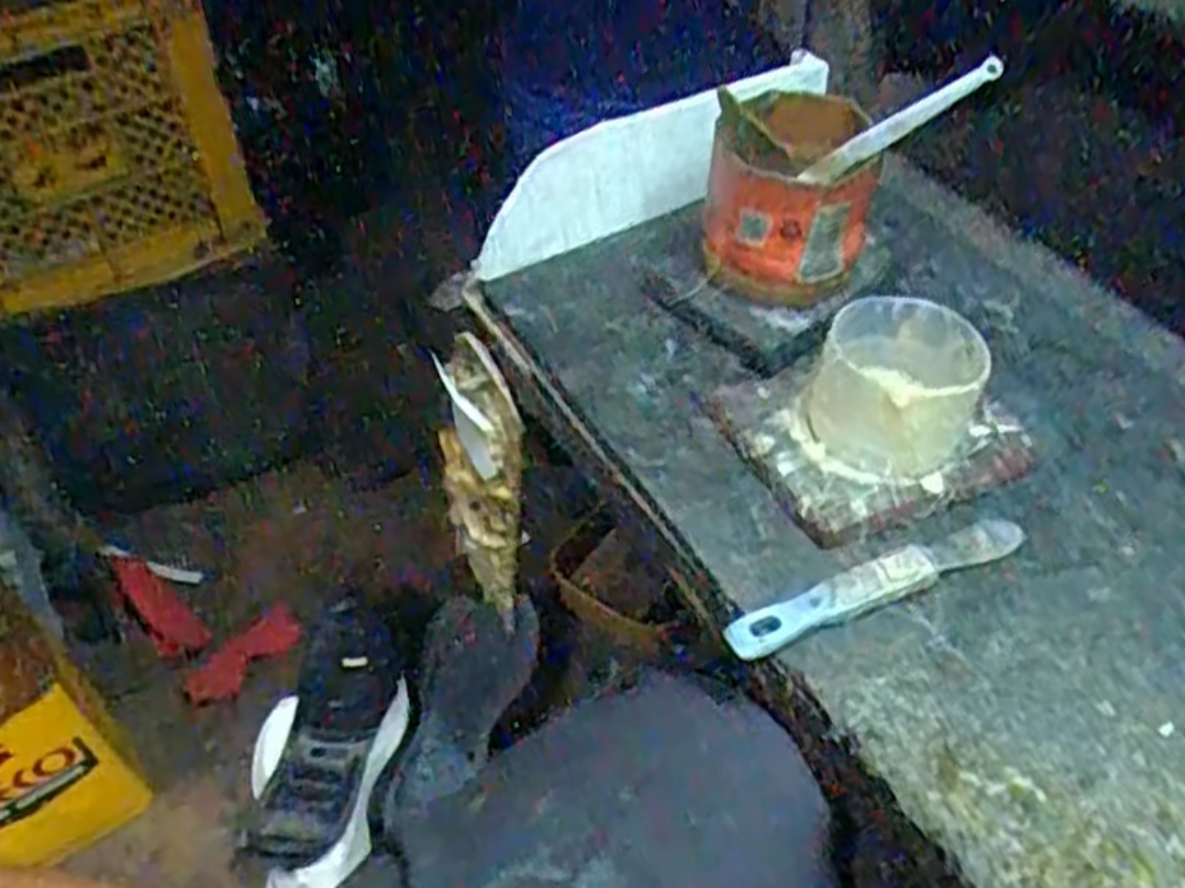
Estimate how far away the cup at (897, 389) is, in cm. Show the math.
Opposite edges: (805, 389), (984, 389)
Physical size across the view ≈ 7.8 cm
Size in the image = 984 − 805 = 179 px
Focal length ≈ 1040 px
Distance from the camera = focal length × physical size ÷ size in the image = 1040 × 7.8 ÷ 179 = 45.3 cm
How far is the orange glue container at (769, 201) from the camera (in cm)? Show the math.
Opposite edges: (791, 91), (791, 305)
Physical size across the view ≈ 10.7 cm
Size in the image = 305 − 91 = 214 px
Distance from the camera = focal length × physical size ÷ size in the image = 1040 × 10.7 ÷ 214 = 52.0 cm
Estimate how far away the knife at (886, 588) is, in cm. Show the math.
Opposite edges: (727, 645), (1018, 524)
Physical size across the view ≈ 12.6 cm
Size in the image = √((1018 − 727)² + (645 − 524)²) = 315 px
Distance from the camera = focal length × physical size ÷ size in the image = 1040 × 12.6 ÷ 315 = 41.6 cm
